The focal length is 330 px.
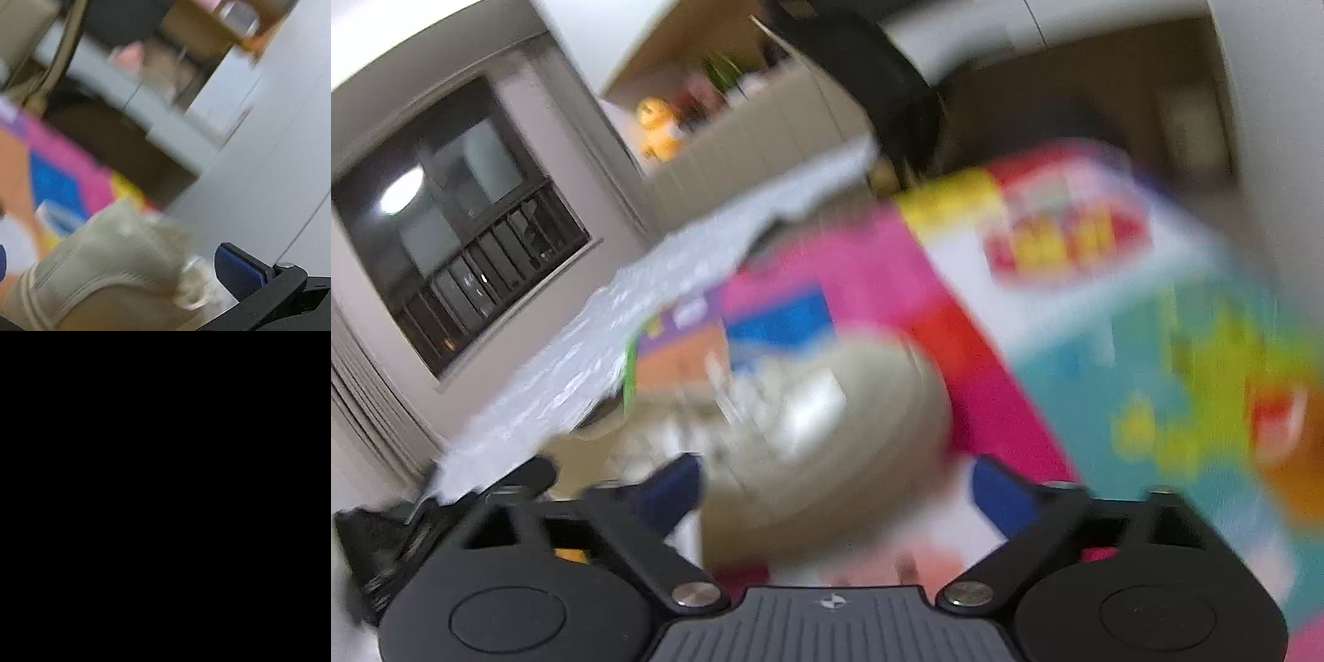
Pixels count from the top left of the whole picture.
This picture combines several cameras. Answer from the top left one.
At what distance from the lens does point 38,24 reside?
1.132 m

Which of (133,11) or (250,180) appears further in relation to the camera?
(133,11)

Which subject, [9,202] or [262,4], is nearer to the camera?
[9,202]

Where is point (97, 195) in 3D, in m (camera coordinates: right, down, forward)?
(-0.091, 0.040, 0.428)

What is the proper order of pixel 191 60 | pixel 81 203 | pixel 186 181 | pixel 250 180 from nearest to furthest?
pixel 81 203
pixel 250 180
pixel 186 181
pixel 191 60

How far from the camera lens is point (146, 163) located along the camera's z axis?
1.864 meters

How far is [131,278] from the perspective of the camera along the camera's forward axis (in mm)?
128

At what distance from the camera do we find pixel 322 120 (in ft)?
3.058

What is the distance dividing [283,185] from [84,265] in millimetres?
894

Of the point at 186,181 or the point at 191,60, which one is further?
the point at 191,60

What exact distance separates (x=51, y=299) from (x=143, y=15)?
68.31 inches

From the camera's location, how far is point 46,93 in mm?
709

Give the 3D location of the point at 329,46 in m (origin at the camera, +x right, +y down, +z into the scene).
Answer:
(0.668, -0.463, 1.115)

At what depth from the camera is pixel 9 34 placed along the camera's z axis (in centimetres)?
110.6

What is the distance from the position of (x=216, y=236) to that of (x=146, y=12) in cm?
123.2

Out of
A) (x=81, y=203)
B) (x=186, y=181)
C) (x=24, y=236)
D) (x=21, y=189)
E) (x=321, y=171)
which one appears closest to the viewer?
(x=24, y=236)

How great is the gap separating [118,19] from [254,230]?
4.206 feet

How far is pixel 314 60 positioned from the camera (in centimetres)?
115.8

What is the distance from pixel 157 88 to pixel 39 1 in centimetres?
61.7

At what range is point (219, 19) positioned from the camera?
5.531 feet

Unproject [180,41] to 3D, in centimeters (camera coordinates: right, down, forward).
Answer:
(10.8, -73.9, 184.9)

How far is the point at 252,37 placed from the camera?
70.83 inches

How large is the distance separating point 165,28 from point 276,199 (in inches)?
51.78
